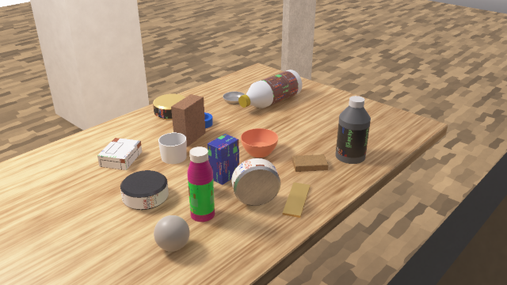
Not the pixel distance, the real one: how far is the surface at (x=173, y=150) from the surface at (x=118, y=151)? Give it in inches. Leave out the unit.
4
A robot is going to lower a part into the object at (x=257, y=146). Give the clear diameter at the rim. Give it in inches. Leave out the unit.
3
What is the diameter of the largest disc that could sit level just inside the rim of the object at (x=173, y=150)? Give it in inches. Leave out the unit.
2
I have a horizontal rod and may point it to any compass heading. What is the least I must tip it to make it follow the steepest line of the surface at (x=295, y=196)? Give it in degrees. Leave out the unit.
0
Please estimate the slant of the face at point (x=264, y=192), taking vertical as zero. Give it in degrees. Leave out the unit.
0
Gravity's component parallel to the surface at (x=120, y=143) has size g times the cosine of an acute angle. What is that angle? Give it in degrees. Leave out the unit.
90
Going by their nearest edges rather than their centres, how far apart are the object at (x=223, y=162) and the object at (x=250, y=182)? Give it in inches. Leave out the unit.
2
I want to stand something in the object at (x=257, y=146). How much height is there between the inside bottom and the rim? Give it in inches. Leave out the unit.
1
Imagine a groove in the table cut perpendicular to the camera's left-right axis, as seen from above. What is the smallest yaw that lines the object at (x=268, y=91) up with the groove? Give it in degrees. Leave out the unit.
47
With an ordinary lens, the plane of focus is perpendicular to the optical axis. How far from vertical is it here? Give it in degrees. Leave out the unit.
30
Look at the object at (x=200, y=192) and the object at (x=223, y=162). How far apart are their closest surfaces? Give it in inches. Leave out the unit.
3
